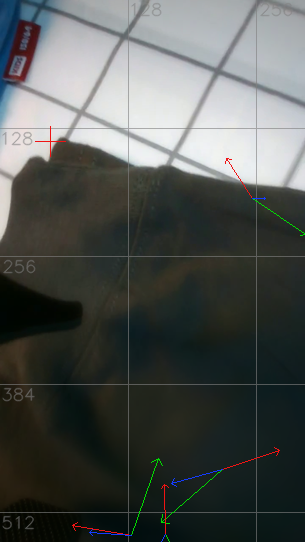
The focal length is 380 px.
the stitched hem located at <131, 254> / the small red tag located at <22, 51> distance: 10.6 centimeters.
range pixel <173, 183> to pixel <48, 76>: 7.6 centimeters.
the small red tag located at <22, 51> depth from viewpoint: 16.8 centimeters.
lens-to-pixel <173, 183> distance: 14.4 centimeters.
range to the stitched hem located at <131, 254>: 14.1 centimeters.
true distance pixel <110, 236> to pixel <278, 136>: 7.5 centimeters.
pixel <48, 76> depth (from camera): 16.5 centimeters.
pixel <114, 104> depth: 15.9 centimeters.
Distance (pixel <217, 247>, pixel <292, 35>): 9.4 centimeters.
